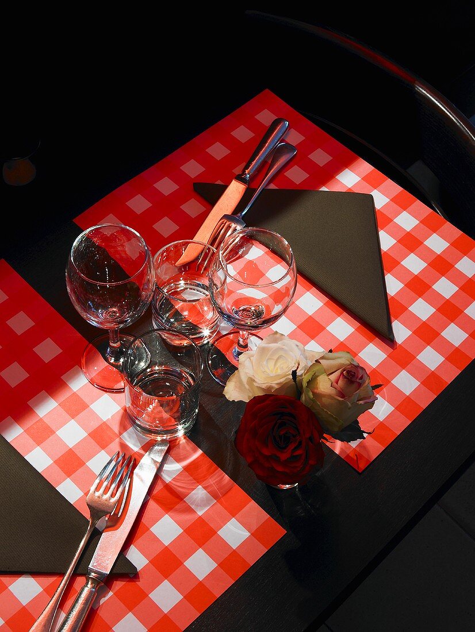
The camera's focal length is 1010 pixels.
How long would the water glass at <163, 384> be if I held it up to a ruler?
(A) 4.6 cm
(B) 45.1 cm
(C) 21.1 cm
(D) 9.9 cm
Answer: (D) 9.9 cm
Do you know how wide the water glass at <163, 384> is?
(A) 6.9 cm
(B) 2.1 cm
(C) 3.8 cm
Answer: (A) 6.9 cm
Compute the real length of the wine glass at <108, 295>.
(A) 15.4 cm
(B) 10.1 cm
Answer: (A) 15.4 cm
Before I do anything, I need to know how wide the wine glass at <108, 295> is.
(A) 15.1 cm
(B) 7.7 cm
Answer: (B) 7.7 cm
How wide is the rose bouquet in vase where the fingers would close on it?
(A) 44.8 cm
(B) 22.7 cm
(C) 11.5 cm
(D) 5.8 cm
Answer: (C) 11.5 cm
